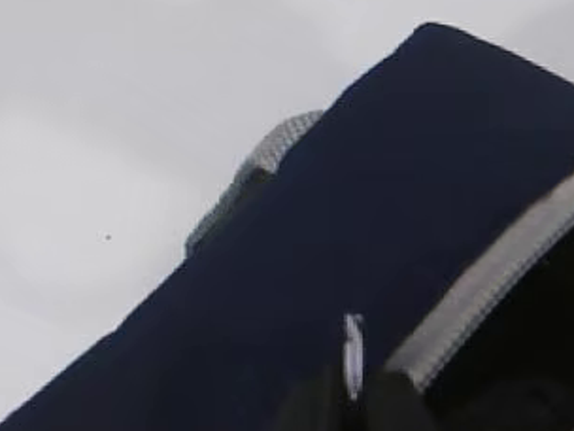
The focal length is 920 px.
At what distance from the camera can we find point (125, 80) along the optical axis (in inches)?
19.28

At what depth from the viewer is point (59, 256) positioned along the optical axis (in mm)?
450

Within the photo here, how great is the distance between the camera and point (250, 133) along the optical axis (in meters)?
0.45

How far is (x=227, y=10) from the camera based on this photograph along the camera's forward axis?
490 millimetres

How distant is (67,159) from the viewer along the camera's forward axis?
477 millimetres

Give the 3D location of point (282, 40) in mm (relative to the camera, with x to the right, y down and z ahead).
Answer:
(-2, -88, 469)

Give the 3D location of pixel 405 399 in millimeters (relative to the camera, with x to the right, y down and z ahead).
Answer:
(14, 21, 105)

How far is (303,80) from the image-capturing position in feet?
1.49

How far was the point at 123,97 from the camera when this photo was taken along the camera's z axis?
48.5cm

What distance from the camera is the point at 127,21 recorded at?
510mm

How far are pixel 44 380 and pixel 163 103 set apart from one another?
0.15 meters

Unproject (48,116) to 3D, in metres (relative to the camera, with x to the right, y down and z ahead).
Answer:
(-0.123, -0.051, 0.496)

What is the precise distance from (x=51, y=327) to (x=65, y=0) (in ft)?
0.66

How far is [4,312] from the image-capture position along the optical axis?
0.45 m

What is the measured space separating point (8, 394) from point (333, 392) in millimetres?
345
